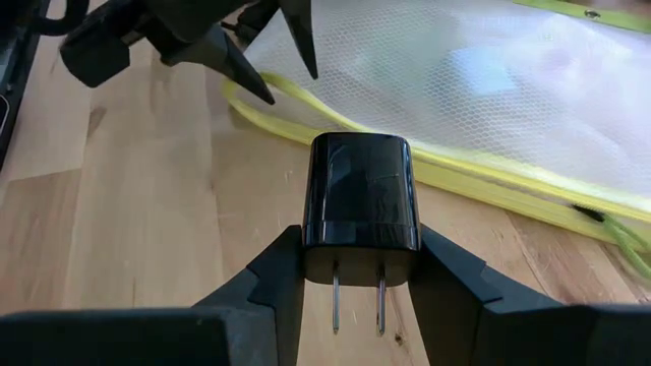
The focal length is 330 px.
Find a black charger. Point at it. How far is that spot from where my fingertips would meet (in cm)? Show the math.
Where the fingertips would meet: pixel (359, 239), depth ≈ 10.9 cm
Black charger: pixel (360, 220), depth ≈ 8.2 cm
Forward = object depth − fingertip depth = 8.2 − 10.9 = -2.7 cm
Right of the fingertips ≈ -0.2 cm
Down from the fingertips ≈ -0.9 cm
Total distance = √(forward² + right² + down²) = √((-2.7)² + (-0.2)² + (-0.9)²) = 2.9 cm
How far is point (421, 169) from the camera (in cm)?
22.0
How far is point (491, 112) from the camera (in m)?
0.233
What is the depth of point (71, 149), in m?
0.230
